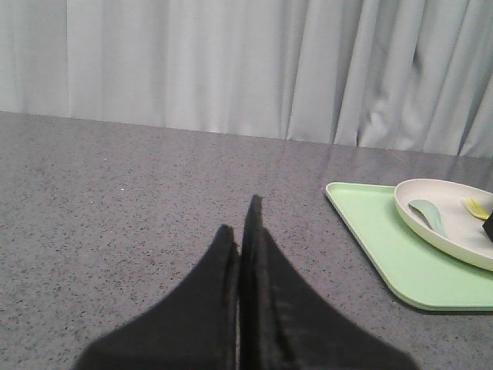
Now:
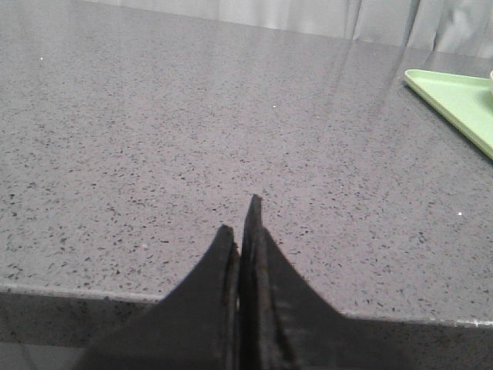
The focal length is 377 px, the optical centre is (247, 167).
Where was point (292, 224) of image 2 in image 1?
out of view
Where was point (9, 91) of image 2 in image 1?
out of view
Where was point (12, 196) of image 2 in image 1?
out of view
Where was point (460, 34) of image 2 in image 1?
[377, 132]
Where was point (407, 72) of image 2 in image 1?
[328, 187]
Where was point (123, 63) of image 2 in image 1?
[71, 200]
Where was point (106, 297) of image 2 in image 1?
out of view
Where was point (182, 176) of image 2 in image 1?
hidden
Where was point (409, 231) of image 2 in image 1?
out of view
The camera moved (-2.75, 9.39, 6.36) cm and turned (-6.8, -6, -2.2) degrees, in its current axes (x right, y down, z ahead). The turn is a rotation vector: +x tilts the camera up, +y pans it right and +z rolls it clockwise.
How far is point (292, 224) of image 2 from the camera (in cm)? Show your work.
Same point in image 1: out of view, so can't triangulate
Estimated depth ≈ 22.3 cm
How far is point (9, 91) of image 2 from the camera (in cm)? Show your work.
Same point in image 1: out of view, so can't triangulate
Estimated depth ≈ 32.6 cm
